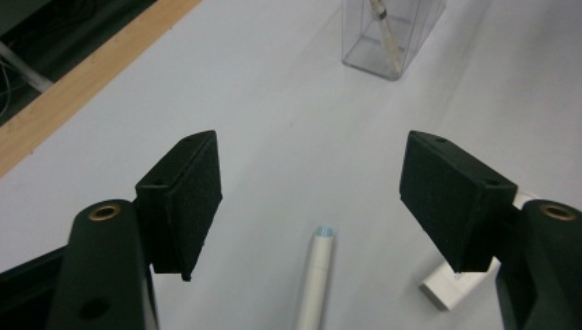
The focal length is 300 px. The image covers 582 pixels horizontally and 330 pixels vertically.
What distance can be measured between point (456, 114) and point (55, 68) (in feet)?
6.285

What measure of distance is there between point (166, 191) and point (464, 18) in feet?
1.145

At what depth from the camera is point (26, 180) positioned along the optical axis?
0.280 m

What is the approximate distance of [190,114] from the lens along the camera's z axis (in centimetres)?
29.3

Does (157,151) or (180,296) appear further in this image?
(157,151)

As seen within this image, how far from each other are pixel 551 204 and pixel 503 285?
0.023 m

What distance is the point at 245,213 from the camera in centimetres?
23.2

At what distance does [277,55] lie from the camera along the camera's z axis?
0.316 metres

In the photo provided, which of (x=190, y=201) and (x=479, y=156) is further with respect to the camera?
(x=479, y=156)

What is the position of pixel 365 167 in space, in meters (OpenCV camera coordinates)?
(0.060, 0.001, 0.237)

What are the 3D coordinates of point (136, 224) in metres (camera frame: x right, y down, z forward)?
(-0.035, 0.013, 0.067)

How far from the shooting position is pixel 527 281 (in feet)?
0.214

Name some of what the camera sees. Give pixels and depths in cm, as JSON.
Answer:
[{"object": "white marker", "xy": [316, 275], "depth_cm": 19.2}, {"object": "white block", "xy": [448, 289], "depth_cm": 17.0}]

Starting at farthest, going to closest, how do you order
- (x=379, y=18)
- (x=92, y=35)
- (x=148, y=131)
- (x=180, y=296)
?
(x=92, y=35) > (x=148, y=131) > (x=379, y=18) > (x=180, y=296)

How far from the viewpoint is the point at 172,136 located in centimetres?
28.2

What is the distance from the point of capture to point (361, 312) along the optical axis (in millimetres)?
187

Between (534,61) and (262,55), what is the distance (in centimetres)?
25.5

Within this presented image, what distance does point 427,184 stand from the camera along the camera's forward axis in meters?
0.094
